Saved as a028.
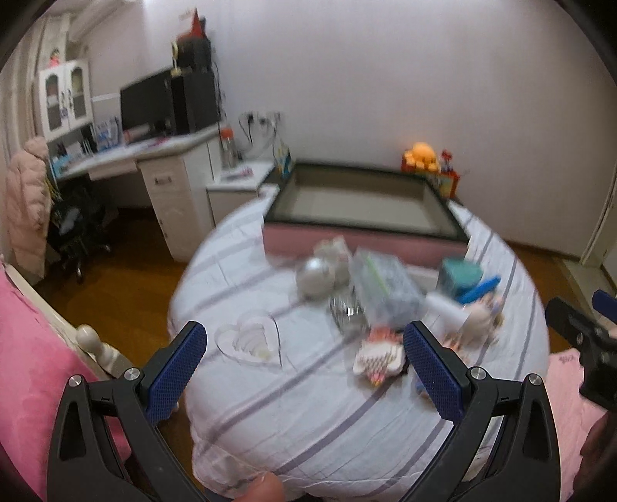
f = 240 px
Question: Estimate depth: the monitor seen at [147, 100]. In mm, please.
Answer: Roughly 1062 mm from the viewpoint.

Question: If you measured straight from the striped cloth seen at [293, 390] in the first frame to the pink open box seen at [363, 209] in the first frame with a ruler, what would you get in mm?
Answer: Approximately 332 mm.

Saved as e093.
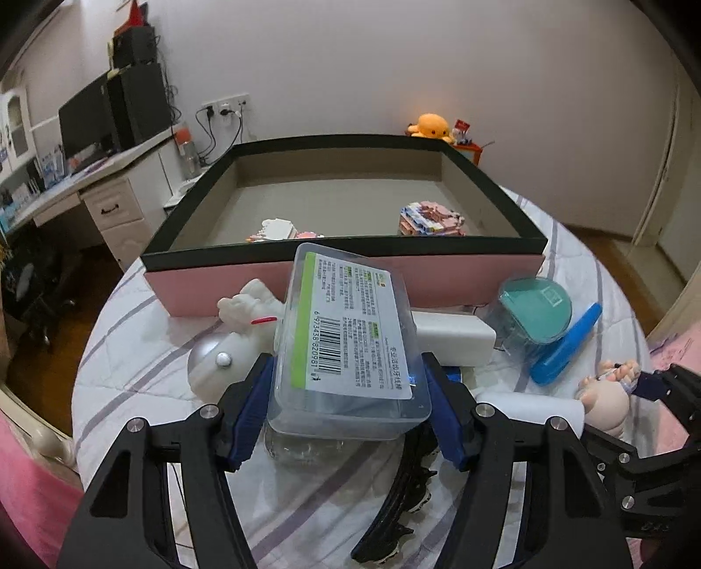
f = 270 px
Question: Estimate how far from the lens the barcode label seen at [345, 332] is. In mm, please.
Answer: It's about 103 mm away.

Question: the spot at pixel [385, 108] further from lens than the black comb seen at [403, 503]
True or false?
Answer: True

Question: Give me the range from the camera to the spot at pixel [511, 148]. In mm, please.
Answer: I'd estimate 1156 mm.

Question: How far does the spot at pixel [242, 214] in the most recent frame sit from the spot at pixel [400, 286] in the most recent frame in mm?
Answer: It comes to 209 mm.

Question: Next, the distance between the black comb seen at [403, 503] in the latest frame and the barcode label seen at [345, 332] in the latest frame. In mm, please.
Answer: ~84 mm

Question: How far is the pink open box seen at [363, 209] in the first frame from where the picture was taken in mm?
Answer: Looks like 419 mm.

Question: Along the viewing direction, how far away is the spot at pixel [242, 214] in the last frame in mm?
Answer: The camera is 270 mm from the spot at pixel [242, 214] in the last frame.

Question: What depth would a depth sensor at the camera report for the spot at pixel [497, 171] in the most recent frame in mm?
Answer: Roughly 1269 mm from the viewpoint.

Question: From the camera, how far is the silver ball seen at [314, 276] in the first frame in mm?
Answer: It's roughly 251 mm from the lens.

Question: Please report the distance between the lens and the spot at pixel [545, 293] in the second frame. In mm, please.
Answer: 152 mm from the camera.

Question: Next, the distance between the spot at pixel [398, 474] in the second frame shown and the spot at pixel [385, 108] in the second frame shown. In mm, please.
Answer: They're about 1338 mm apart.

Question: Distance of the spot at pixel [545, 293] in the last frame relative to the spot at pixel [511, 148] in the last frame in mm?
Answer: 1512 mm or so.

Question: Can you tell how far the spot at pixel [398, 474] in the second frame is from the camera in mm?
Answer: It's roughly 104 mm from the lens.

